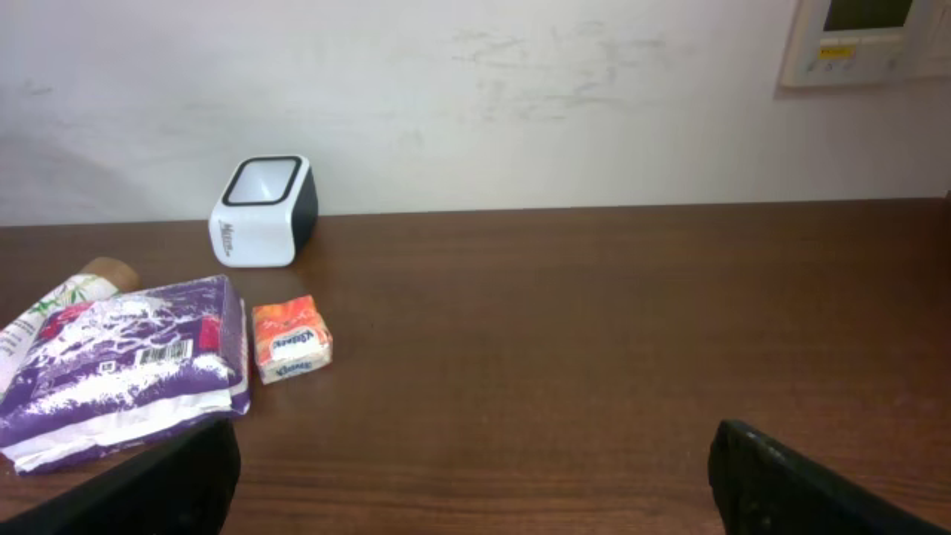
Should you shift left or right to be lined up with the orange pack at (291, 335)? Left, judging by the image.
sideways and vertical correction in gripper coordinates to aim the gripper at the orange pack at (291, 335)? It's 13.9cm to the left and 13.0cm down in the gripper's frame.
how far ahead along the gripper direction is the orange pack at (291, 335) 24.1cm along the approach axis.
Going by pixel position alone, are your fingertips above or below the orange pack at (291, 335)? In the camera image, the fingertips are below the orange pack at (291, 335).
